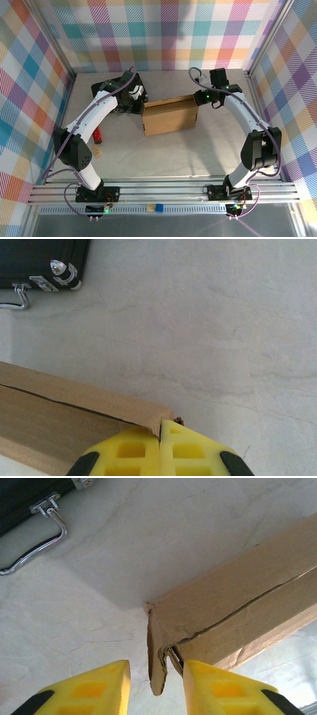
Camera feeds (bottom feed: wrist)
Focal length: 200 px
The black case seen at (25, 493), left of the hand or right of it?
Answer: I'd say left.
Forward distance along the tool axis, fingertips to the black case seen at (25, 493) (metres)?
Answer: 0.133 metres.
